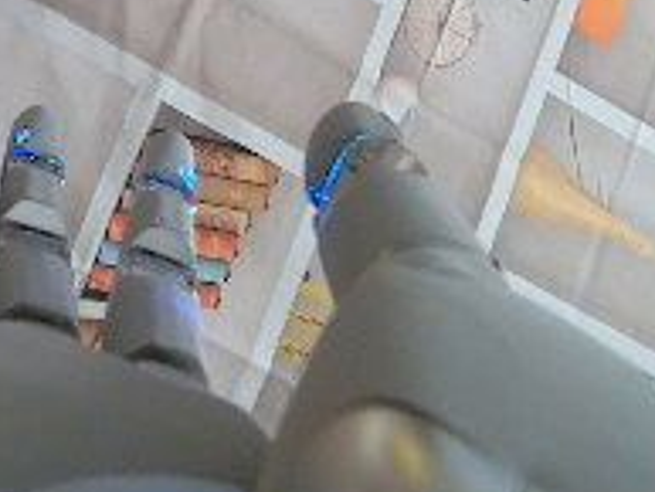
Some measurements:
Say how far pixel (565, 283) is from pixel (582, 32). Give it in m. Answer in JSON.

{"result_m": 0.196}

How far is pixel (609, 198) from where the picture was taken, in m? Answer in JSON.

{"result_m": 0.743}

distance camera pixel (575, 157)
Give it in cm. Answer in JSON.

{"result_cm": 72.7}

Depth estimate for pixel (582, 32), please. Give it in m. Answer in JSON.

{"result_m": 0.726}

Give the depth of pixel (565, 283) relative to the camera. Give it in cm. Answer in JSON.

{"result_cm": 72.7}

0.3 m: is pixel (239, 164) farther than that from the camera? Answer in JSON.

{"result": true}

